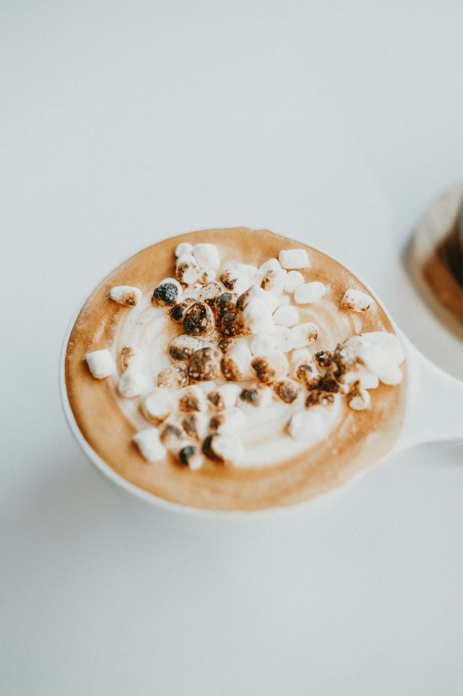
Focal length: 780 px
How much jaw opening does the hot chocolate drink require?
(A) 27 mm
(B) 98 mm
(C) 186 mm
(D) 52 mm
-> (B)
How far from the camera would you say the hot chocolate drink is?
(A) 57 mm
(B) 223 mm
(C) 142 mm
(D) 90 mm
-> (B)
